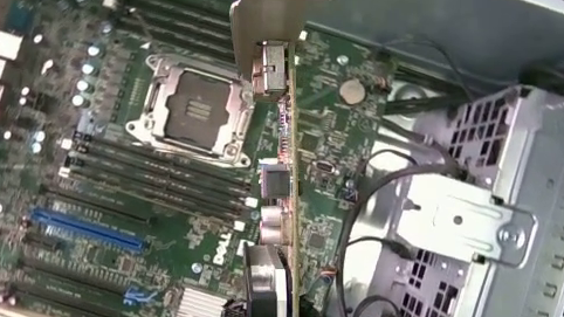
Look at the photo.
1. Suppose the image were accidentally flipped top-to-bottom. On which side of centre would the motherboard at <130, 140> then be, left or right?
Left
2. Viewed in portrait after a clockwise quarter-turn, does the motherboard at <130, 140> lie toward the top or bottom?
Top
